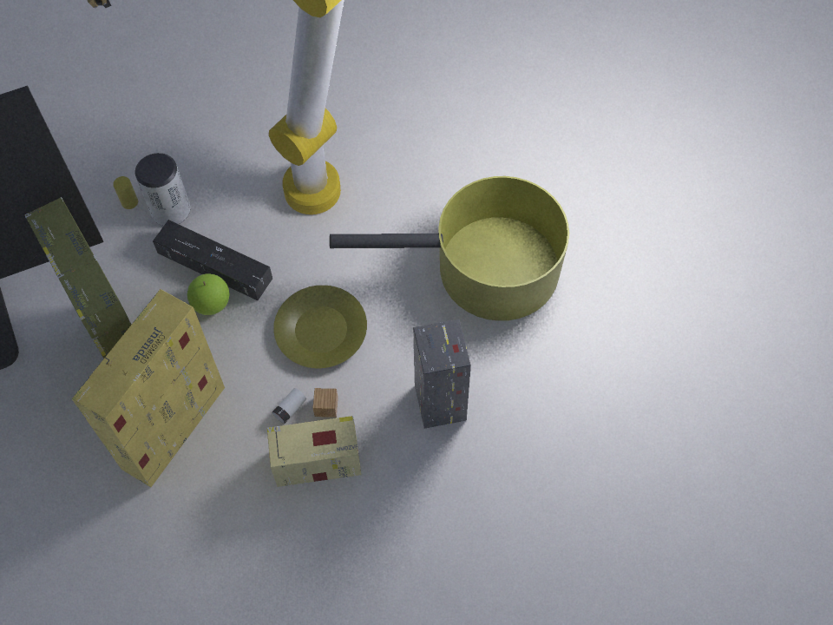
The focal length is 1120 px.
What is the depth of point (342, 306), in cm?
177.7
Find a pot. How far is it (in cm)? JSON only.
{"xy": [490, 246], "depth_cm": 183.2}
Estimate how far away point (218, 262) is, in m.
1.781
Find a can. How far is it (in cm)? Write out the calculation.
Location: (162, 188)
Edge pixels: (150, 155), (173, 221)
Size in the image = √((173 − 150)² + (221 − 155)²) = 70 px
Real size ≈ 11.8 cm
Depth = focal length × real size ÷ size in the image = 1120 × 11.8 ÷ 70 = 188.8 cm
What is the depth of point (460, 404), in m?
1.632
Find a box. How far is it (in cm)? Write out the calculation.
Location: (152, 388)
Edge pixels: (107, 448), (201, 329)
Size in the image = √((201 − 107)² + (448 − 329)²) = 152 px
Real size ≈ 20.9 cm
Depth = focal length × real size ÷ size in the image = 1120 × 20.9 ÷ 152 = 154.0 cm
